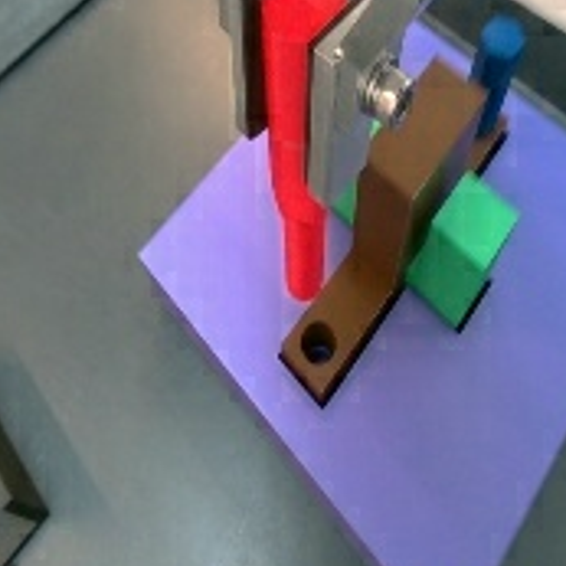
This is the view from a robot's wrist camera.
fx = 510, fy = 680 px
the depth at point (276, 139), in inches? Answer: It's about 5.7 inches away.
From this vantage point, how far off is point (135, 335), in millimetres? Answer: The depth is 355 millimetres.
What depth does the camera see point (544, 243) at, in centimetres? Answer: Estimated at 30.0 centimetres.
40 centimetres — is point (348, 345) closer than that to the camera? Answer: yes
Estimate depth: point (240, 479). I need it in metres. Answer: It's about 0.320 metres away.
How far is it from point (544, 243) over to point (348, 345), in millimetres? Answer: That's roughly 128 millimetres.
